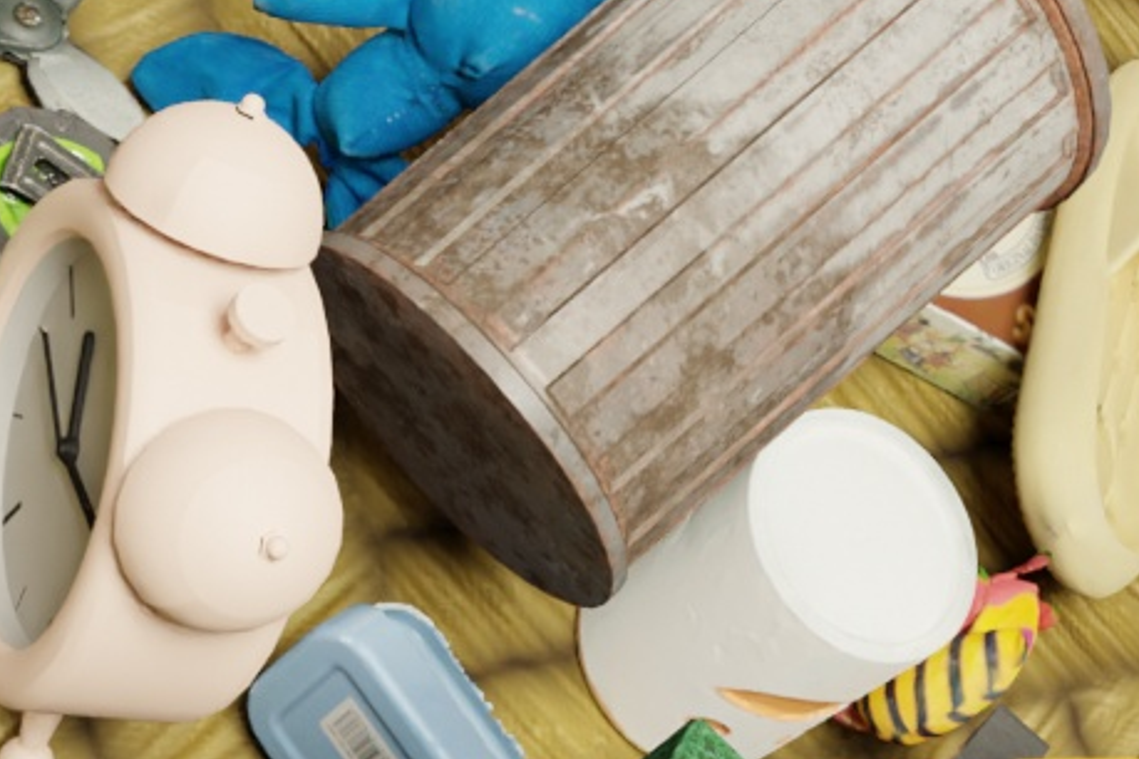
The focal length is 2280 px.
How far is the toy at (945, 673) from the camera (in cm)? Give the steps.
Endpoints: (858, 732), (1046, 557)
True size: about 8.3 cm
Size in the image = sqrt((1046 - 858)^2 + (732 - 557)^2) = 257 px
Depth = focal length * true size / size in the image = 2280 * 8.3 / 257 = 73.6 cm
